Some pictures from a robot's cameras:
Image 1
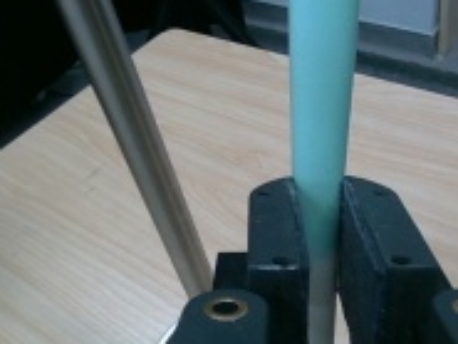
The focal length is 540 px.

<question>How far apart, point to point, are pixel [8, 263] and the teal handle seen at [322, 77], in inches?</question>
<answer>~20.4 inches.</answer>
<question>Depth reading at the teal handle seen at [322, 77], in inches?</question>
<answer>~3.3 inches.</answer>
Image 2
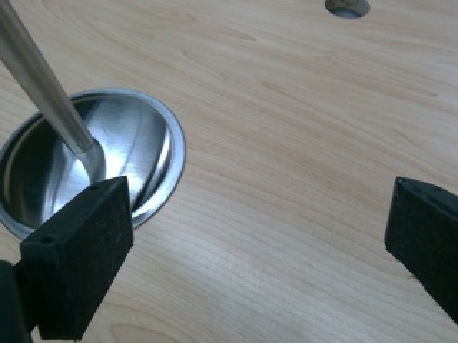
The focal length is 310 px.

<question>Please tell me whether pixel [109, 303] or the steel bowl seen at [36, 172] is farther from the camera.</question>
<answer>The steel bowl seen at [36, 172].</answer>
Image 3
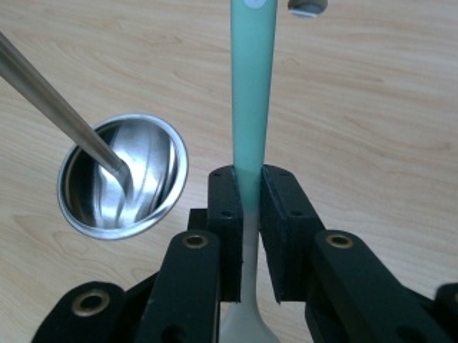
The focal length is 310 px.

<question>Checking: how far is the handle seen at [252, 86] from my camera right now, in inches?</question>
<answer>~3.2 inches.</answer>
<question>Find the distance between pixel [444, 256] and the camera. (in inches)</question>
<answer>~10.2 inches.</answer>
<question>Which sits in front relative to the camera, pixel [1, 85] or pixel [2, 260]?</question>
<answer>Pixel [2, 260].</answer>
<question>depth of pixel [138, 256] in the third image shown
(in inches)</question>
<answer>~11.5 inches.</answer>
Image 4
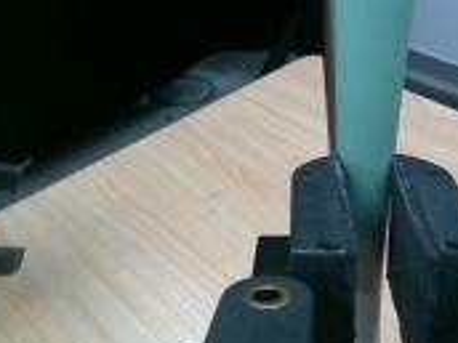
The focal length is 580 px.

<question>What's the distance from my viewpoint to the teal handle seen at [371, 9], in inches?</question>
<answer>~3.1 inches.</answer>
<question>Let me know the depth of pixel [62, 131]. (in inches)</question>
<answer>~68.1 inches.</answer>
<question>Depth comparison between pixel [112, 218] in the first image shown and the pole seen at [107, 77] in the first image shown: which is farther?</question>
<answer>Pixel [112, 218] in the first image shown.</answer>
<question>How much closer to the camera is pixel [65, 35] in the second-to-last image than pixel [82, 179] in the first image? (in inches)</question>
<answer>6.5 inches.</answer>
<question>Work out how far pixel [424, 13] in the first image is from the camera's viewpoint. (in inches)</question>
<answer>~62.2 inches.</answer>
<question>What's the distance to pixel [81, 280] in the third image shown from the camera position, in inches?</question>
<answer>~11.4 inches.</answer>
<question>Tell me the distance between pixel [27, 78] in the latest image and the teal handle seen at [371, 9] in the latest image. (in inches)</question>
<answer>~64.2 inches.</answer>
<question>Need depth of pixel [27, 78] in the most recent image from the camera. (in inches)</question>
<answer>~63.1 inches.</answer>
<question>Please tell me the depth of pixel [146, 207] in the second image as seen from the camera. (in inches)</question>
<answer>~8.7 inches.</answer>
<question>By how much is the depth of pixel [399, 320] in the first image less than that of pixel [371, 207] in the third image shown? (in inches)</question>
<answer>8.2 inches.</answer>
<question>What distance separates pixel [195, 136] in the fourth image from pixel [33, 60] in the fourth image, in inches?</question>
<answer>~41.3 inches.</answer>
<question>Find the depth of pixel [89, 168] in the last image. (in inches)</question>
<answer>~26.2 inches.</answer>
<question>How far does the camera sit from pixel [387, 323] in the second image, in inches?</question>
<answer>~7.1 inches.</answer>
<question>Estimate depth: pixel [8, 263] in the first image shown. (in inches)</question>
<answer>~21.2 inches.</answer>
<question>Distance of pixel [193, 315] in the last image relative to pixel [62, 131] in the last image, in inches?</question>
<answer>~53.1 inches.</answer>
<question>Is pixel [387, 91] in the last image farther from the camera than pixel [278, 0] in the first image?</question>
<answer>No.</answer>
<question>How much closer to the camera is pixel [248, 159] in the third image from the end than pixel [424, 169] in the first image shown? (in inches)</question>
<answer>10.4 inches.</answer>
